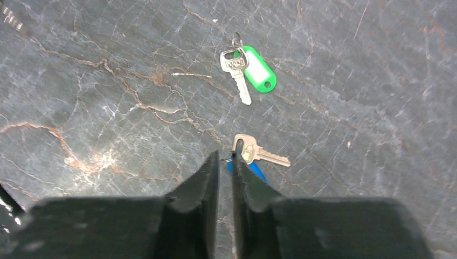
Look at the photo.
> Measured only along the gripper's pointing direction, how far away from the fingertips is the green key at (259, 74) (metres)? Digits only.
0.089
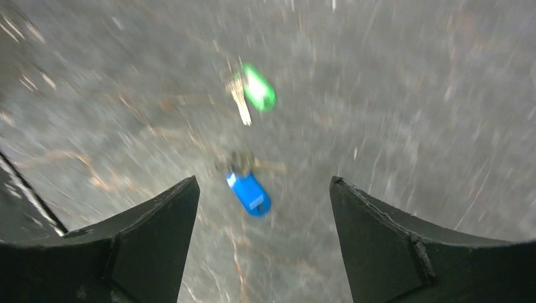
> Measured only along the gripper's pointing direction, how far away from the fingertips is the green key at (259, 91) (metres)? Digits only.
0.123
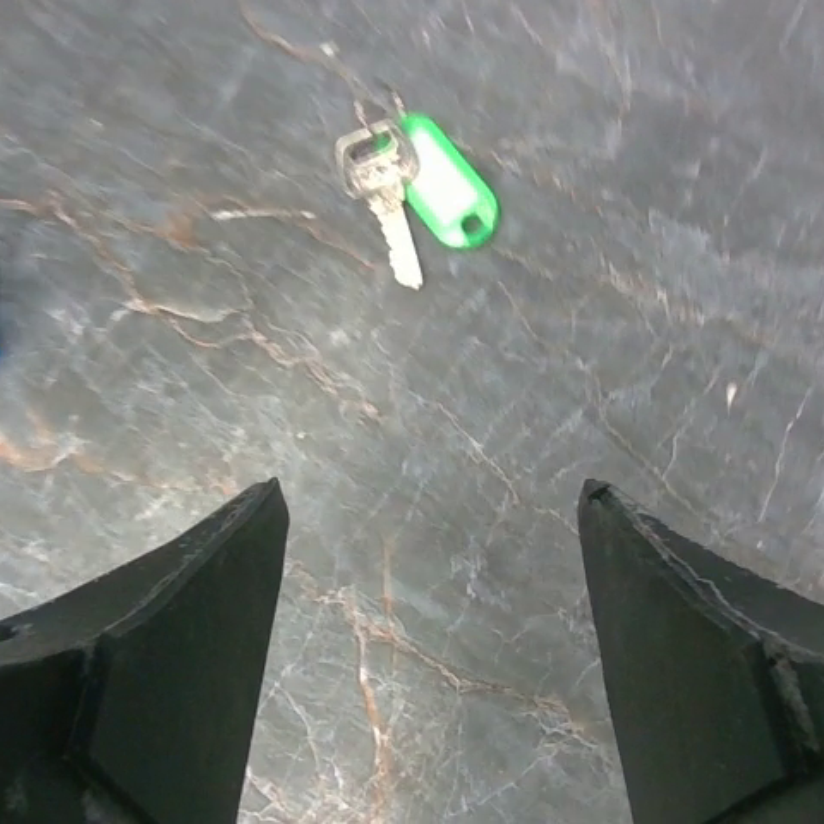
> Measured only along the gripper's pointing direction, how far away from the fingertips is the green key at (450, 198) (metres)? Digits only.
0.116
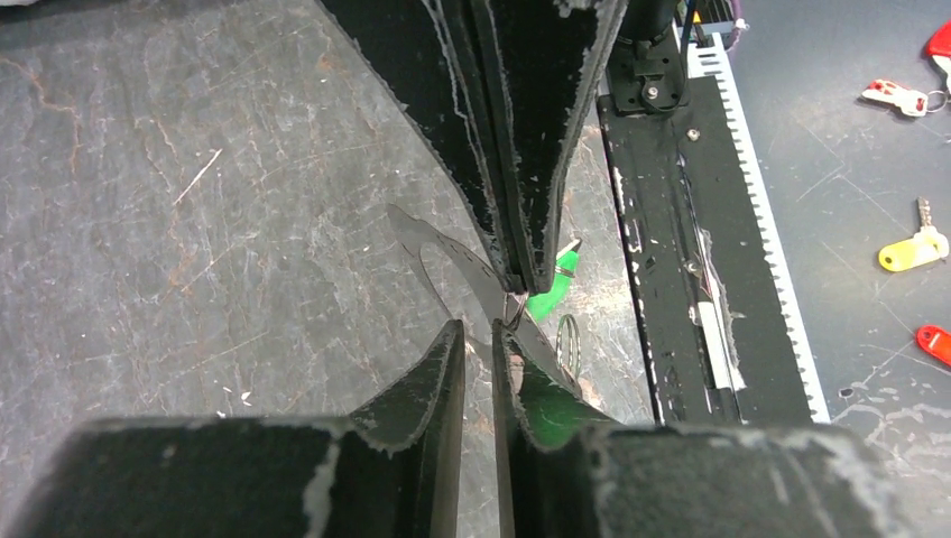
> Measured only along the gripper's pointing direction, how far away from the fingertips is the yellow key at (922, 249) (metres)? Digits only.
0.181
